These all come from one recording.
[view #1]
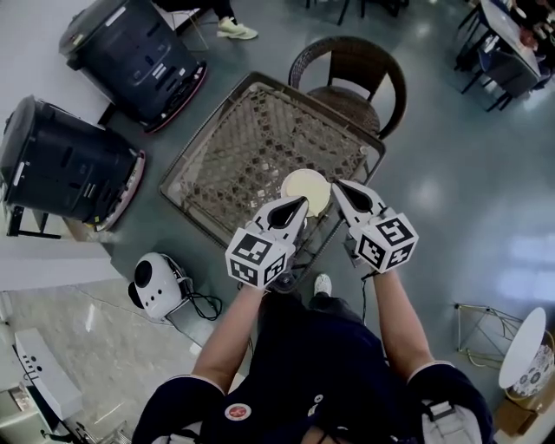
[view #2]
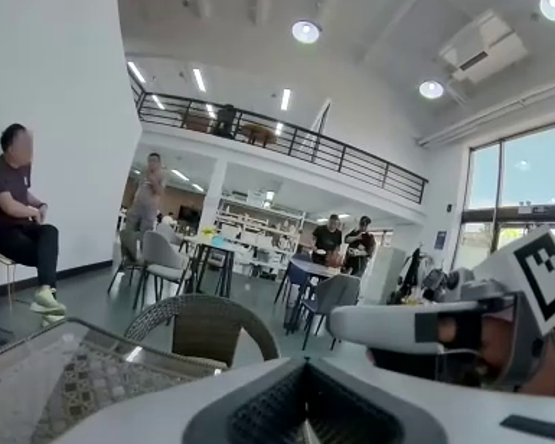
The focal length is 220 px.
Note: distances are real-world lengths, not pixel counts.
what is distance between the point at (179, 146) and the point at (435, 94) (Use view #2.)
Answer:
about 579 centimeters
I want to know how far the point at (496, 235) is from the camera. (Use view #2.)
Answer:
about 315 centimeters
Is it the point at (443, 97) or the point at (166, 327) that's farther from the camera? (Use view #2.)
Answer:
the point at (443, 97)
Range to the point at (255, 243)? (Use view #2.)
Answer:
about 480 centimeters
